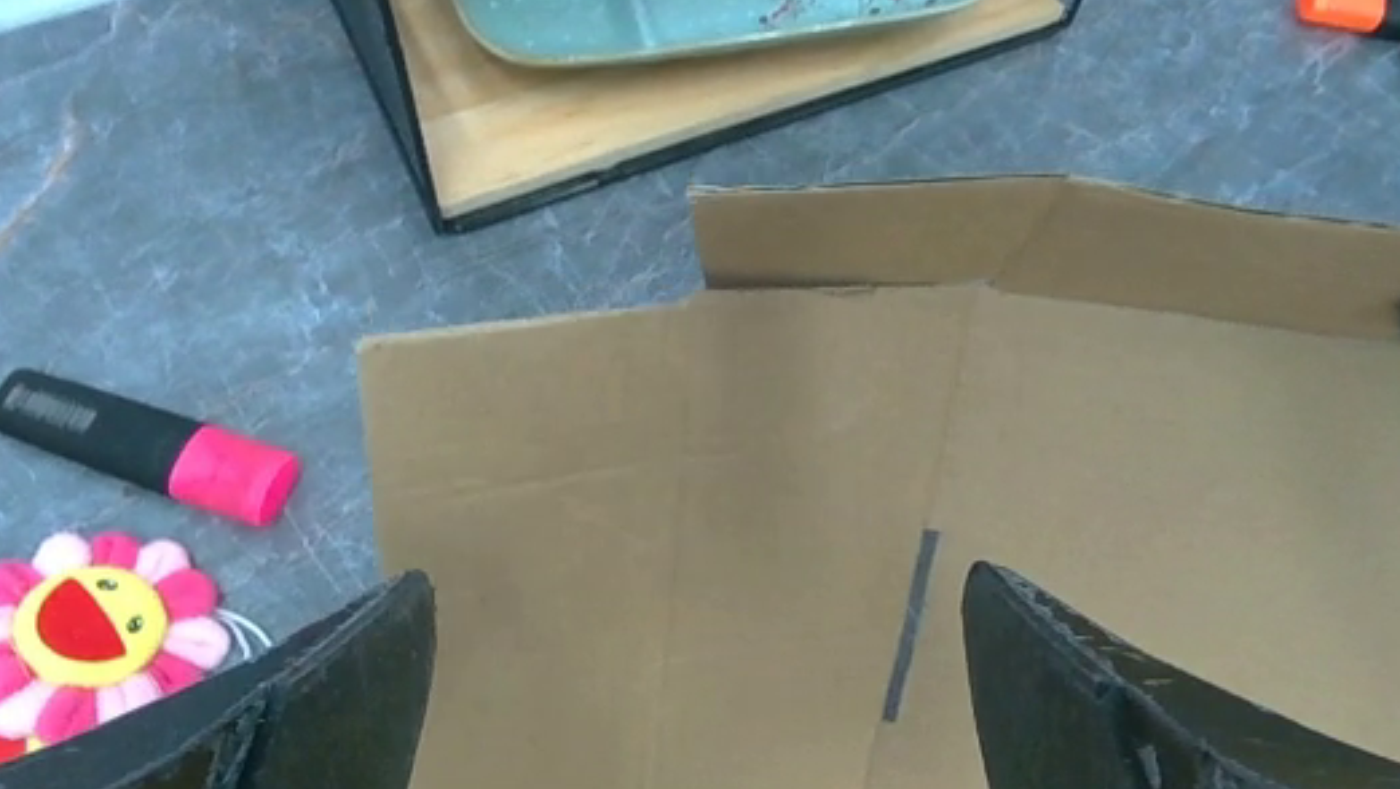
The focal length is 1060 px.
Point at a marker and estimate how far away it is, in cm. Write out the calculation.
Location: (221, 473)
Opposite edges: (128, 481), (153, 408)
Apparent size = √((153 − 128)² + (481 − 408)²) = 77 px
Physical size ≈ 2.5 cm
Distance from the camera = focal length × physical size / apparent size = 1060 × 2.5 / 77 = 34.4 cm
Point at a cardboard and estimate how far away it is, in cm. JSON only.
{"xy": [1143, 401], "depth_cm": 22.1}
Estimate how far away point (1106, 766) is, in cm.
9.6
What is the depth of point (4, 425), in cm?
34.7
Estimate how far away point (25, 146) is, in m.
0.41
